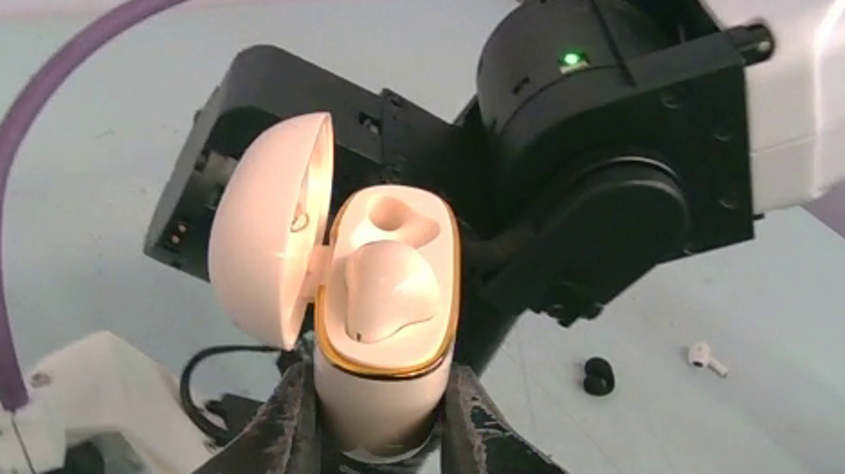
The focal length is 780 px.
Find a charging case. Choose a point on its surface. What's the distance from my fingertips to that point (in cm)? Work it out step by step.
Where the fingertips would meet: pixel (389, 380), depth ≈ 14.9 cm
Charging case: pixel (366, 267), depth ≈ 11.7 cm
Ahead = object depth - fingertip depth = 11.7 - 14.9 = -3.2 cm
Right of the fingertips ≈ -0.3 cm
Down from the fingertips ≈ -2.1 cm
Distance = sqrt(ahead^2 + right^2 + down^2) = sqrt((-3.2)^2 + (-0.3)^2 + (-2.1)^2) = 3.8 cm
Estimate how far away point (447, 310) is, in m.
0.121
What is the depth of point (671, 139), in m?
0.187
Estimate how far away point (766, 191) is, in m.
0.200
